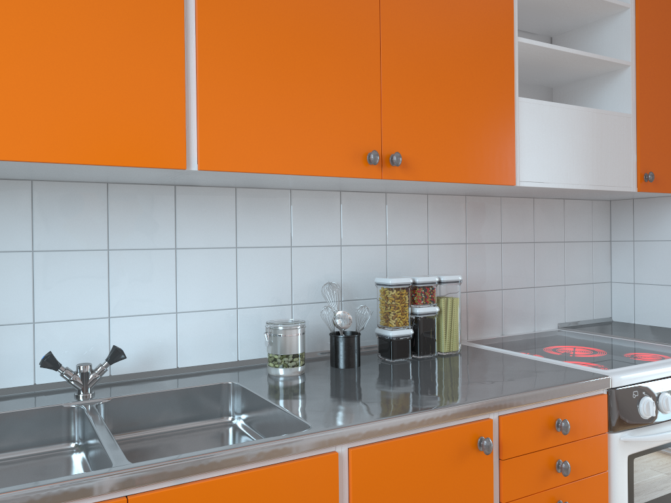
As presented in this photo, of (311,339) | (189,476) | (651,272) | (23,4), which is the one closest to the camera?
(189,476)

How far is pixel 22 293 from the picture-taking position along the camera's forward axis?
150 cm

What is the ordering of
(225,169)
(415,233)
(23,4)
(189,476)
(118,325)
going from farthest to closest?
(415,233) > (118,325) > (225,169) > (23,4) > (189,476)

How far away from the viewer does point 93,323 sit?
1578 millimetres

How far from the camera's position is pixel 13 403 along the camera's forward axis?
54.7 inches

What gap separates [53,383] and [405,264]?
3.91ft

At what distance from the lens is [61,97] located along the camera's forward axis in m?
1.21

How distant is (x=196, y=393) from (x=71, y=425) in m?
0.31

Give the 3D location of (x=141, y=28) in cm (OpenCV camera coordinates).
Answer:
(-39, -48, 129)

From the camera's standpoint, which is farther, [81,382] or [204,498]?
[81,382]

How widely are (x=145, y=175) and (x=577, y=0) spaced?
1.66 meters

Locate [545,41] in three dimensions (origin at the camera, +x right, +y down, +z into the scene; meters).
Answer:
(0.96, -0.86, 2.45)

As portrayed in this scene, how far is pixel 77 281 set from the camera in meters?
1.56

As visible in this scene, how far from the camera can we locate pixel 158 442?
4.70 ft

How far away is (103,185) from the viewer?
5.22 feet

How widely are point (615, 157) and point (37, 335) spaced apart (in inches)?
78.4

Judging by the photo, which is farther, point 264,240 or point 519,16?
point 519,16

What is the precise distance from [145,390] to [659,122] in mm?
2077

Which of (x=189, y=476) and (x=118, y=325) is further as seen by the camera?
(x=118, y=325)

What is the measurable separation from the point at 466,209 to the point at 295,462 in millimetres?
1383

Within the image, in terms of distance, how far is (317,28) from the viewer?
59.2 inches

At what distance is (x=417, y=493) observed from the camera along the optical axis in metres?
1.27

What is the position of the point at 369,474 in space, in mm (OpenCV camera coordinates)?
(108, 477, 1208)
